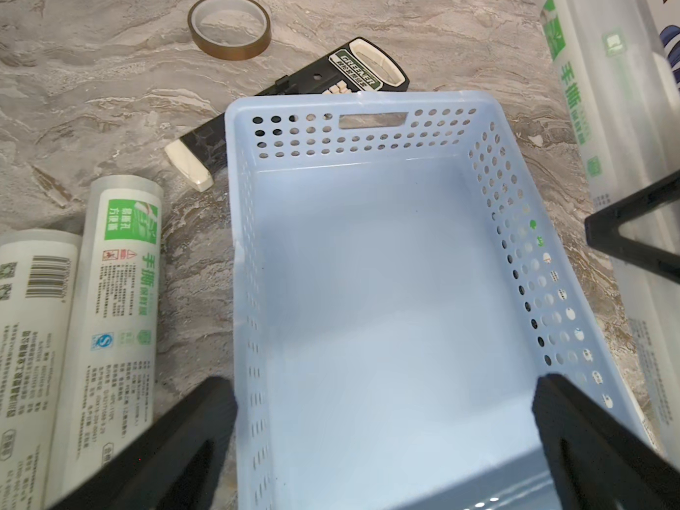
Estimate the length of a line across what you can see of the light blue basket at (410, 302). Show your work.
Real size ≈ 26.0 cm
Opposite edges: (235, 314), (586, 302)
Size in pixels = √((586 - 235)² + (314 - 302)²) = 351 px
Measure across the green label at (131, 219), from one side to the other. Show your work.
Real size ≈ 2.8 cm
Opposite edges: (130, 239), (133, 200)
Size in pixels = √((133 - 130)² + (239 - 200)²) = 39 px
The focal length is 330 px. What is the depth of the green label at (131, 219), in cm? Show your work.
Depth = focal length × real size / size in pixels = 330 × 2.8 / 39 = 23.7 cm
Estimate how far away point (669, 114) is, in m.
0.164
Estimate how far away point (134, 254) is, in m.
0.236
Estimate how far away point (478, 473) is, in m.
0.261
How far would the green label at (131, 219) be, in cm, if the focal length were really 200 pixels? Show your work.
Depth = focal length × real size / size in pixels = 200 × 2.8 / 39 = 14.4 cm
